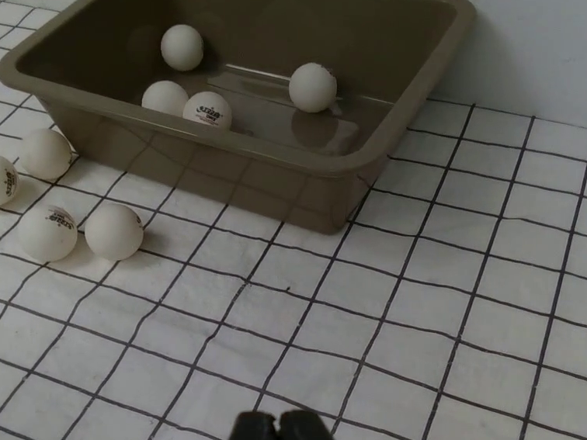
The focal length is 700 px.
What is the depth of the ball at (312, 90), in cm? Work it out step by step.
Real size ~ 4.1 cm
Edges: (312, 63), (312, 112)
Size in the image = 112 - 63 = 49 px
Distance = focal length * real size / size in the image = 700 * 4.1 / 49 = 58.6 cm
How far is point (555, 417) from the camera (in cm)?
40.0
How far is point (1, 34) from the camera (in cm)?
78.2
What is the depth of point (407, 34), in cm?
56.6
